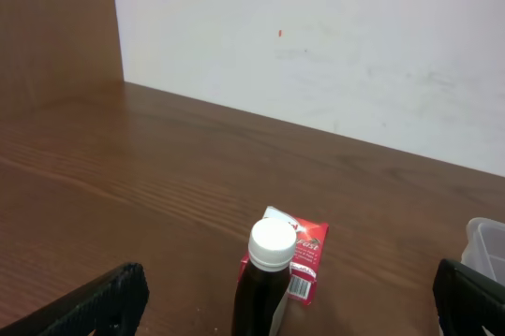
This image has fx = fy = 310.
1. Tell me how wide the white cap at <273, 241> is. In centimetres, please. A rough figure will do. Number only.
3
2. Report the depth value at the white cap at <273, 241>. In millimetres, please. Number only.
188
